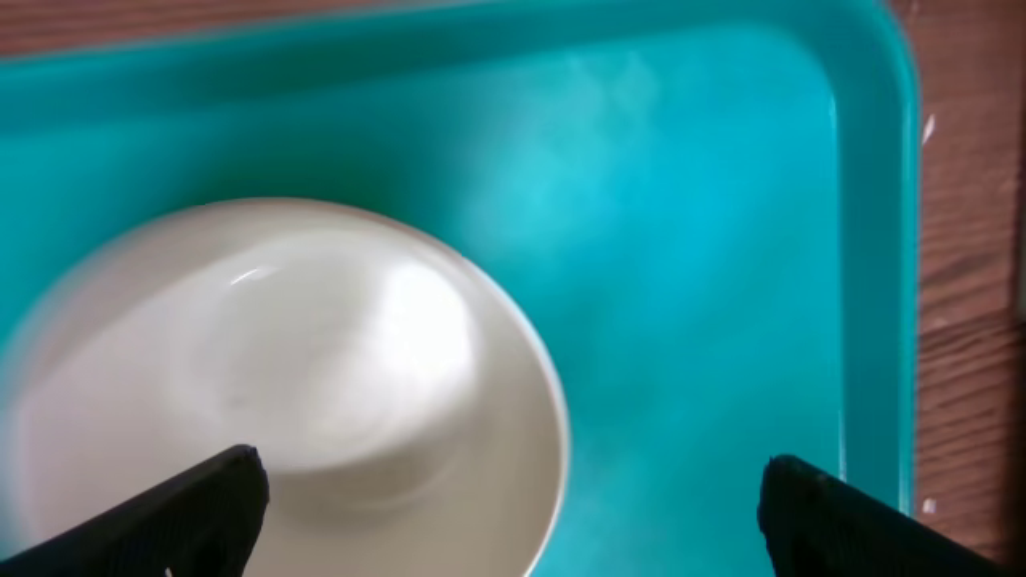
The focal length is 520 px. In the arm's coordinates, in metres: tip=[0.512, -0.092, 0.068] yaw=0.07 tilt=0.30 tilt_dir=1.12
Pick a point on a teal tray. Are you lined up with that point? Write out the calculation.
Teal tray: pixel (650, 149)
Where the gripper would land: (479, 360)
Error right in the image ≈ 0.051 m
Error up in the image ≈ 0.064 m
Image right, in the arm's axes = (cos(yaw), sin(yaw)) = (cos(0.07), sin(0.07)) = (0.998, 0.070)
Image up, in the arm's axes = (-sin(yaw), cos(yaw)) = (-0.070, 0.998)
Move = error right · image right + error up · image up = 0.051 · (0.998, 0.070) + 0.064 · (-0.070, 0.998) = (0.046, 0.067) m
Goal = tip + move = (0.512, -0.092) + (0.046, 0.067) = (0.558, -0.025) m
Distance to move = √(0.046² + 0.067²) = 0.081 m
Lined up (within 0.02 m)? 0.081 ≥ 0.02, so no
